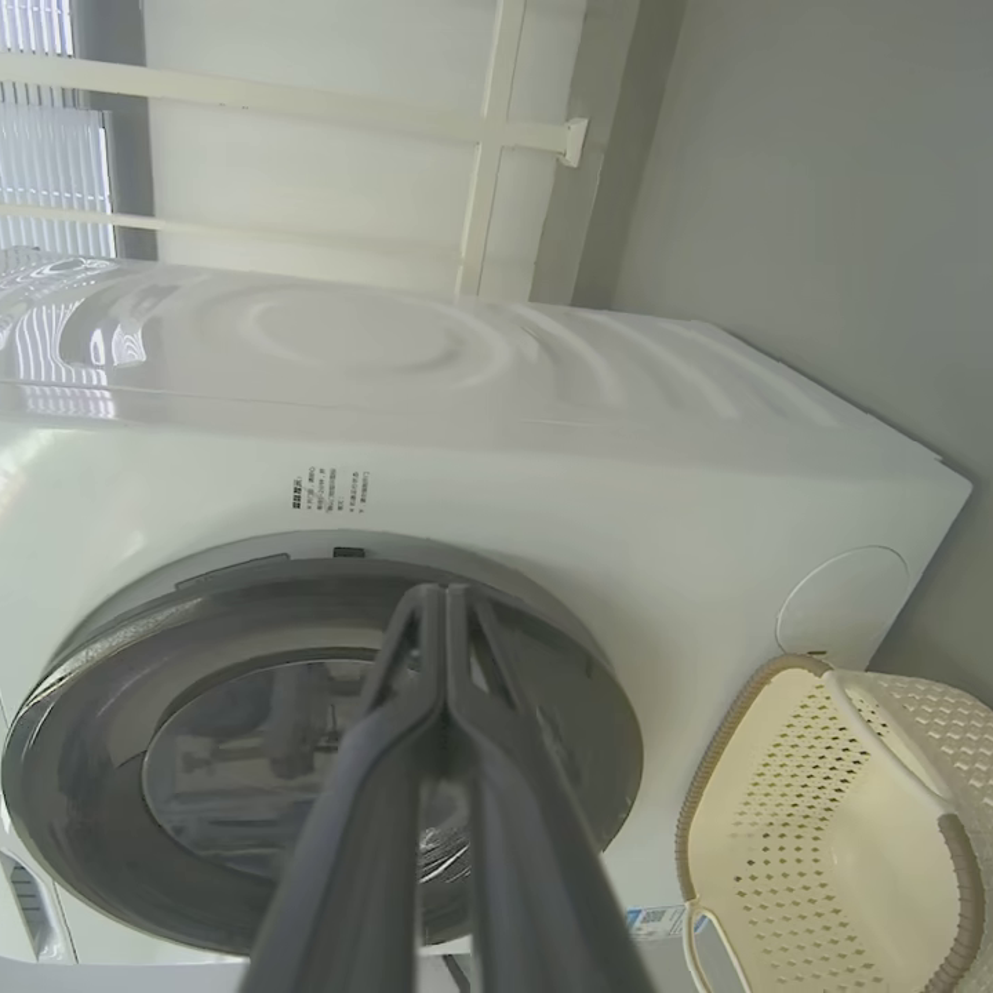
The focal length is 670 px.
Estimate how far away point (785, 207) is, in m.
0.689
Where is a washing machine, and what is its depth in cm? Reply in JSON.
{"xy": [123, 473], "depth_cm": 38.4}
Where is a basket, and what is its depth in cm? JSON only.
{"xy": [895, 850], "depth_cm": 52.0}
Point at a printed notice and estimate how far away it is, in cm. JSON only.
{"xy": [331, 487], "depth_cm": 40.1}
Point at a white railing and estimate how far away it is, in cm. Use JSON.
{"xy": [490, 133], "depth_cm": 99.6}
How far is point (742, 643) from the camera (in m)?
0.496
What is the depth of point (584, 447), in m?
0.418
